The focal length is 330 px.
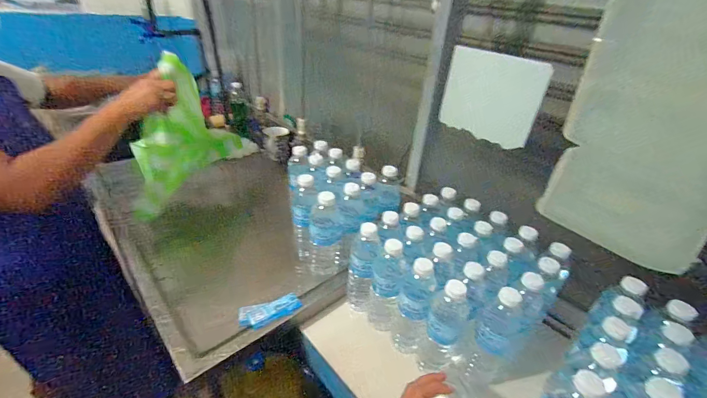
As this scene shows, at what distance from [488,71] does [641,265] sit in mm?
444

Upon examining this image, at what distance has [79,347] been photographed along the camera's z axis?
0.95 meters

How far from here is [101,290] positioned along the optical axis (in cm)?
96.0

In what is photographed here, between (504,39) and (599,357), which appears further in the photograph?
(504,39)

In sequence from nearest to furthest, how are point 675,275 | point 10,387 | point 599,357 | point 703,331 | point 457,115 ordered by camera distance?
point 599,357
point 703,331
point 675,275
point 457,115
point 10,387

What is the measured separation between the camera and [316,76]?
4.319 ft

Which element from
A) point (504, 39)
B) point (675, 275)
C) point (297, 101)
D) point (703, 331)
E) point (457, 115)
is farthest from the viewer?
point (297, 101)

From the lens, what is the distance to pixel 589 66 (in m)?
0.53

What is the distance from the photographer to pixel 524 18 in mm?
772

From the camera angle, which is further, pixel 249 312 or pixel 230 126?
pixel 230 126

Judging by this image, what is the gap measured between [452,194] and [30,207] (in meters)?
0.99

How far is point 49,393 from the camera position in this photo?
91.1cm

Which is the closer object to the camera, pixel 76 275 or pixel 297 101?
pixel 76 275

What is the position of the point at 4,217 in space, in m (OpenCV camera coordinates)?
(-0.780, 0.042, 0.733)

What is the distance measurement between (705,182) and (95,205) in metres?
1.28

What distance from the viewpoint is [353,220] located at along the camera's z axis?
2.243 ft

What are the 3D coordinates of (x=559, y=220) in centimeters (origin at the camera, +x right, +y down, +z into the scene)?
(40.4, 4.2, 64.4)

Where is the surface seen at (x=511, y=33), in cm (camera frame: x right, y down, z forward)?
(39.0, -40.8, 81.1)

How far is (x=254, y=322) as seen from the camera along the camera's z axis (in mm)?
619

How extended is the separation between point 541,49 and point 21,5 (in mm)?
1818

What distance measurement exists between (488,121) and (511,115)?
0.168 feet

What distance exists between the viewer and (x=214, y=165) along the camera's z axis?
958 millimetres

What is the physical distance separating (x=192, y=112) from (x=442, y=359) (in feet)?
2.50
